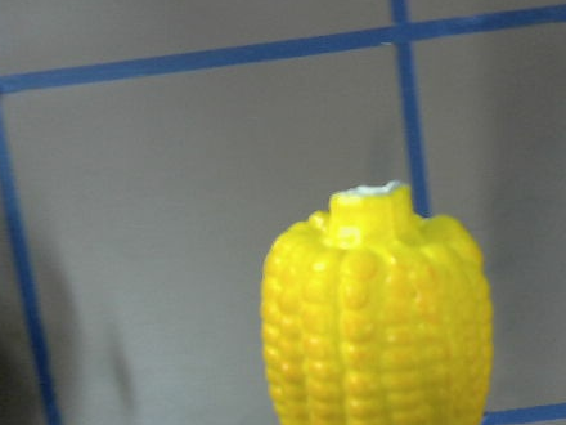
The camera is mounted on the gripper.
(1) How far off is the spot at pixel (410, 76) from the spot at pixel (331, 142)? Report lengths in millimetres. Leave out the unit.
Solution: 59
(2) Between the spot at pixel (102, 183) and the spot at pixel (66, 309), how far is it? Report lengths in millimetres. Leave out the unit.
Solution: 80
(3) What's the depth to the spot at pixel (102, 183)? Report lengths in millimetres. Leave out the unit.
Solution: 361
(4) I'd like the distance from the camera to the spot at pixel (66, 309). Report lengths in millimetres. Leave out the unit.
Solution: 369
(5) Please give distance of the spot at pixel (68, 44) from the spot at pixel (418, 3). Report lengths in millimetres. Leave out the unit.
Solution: 200
